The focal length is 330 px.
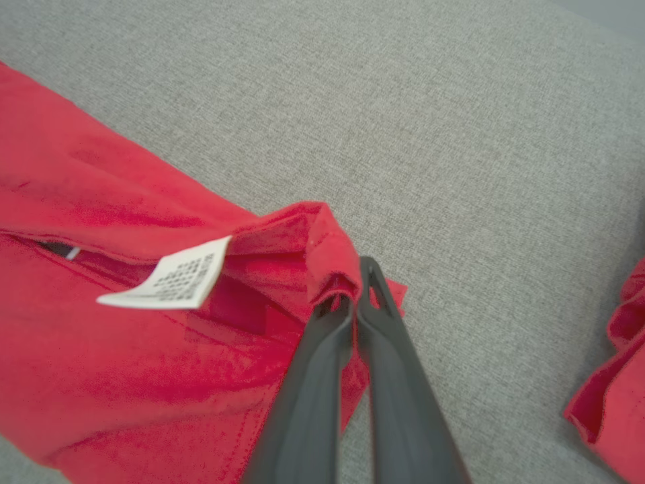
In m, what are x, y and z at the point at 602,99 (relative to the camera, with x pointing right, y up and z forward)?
(0.166, 0.085, 0.182)

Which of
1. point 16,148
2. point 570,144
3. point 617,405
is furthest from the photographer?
point 570,144

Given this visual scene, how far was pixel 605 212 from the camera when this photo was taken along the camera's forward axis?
159 millimetres

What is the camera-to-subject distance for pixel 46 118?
5.96 inches

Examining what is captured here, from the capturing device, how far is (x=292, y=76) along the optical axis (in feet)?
0.598

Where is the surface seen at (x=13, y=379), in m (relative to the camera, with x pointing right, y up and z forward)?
(-0.114, -0.051, 0.123)

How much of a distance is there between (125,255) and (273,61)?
129 mm

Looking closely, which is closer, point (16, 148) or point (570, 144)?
point (16, 148)

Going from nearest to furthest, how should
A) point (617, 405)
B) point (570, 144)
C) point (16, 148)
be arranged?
point (617, 405) < point (16, 148) < point (570, 144)

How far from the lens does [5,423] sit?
0.398ft

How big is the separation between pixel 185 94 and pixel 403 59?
0.124m

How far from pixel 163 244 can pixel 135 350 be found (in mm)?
41

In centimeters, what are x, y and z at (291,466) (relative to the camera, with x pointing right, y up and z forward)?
(-0.5, -3.5, 5.2)

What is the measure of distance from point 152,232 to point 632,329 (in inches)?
7.77

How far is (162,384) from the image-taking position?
0.405 ft

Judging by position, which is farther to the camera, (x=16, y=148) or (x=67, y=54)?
(x=67, y=54)

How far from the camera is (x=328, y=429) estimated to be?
0.188 feet

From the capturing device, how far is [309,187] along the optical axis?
0.160 metres

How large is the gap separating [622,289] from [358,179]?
0.126 m

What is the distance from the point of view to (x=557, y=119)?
0.179 metres

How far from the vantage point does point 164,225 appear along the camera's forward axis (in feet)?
0.452

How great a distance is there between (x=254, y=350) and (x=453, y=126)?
0.486ft
